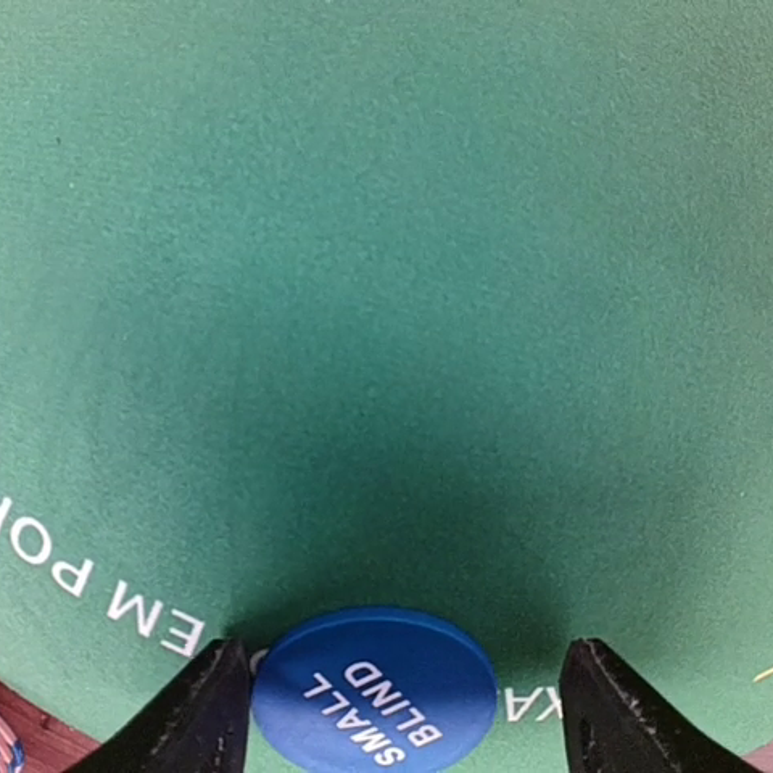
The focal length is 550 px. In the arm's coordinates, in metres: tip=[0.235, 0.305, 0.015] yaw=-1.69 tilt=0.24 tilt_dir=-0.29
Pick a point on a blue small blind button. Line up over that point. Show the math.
Blue small blind button: pixel (367, 688)
Going straight down, the gripper lands at: (408, 675)
Offset right in the picture ≈ -0.007 m
Offset up in the picture ≈ 0.000 m
Picture right, in the arm's axes = (cos(yaw), sin(yaw)) = (cos(-1.69), sin(-1.69)) = (-0.119, -0.993)
Picture up, in the arm's axes = (-sin(yaw), cos(yaw)) = (0.993, -0.119)
Move = offset right · picture right + offset up · picture up = -0.007 · (-0.119, -0.993) + 0.000 · (0.993, -0.119) = (0.001, 0.007) m
Target = tip + move = (0.235, 0.305) + (0.001, 0.007) = (0.236, 0.312) m
Length of the move = √(0.001² + 0.007²) = 0.007 m
Lined up before the move (within 0.02 m)? 0.007 < 0.02, so yes
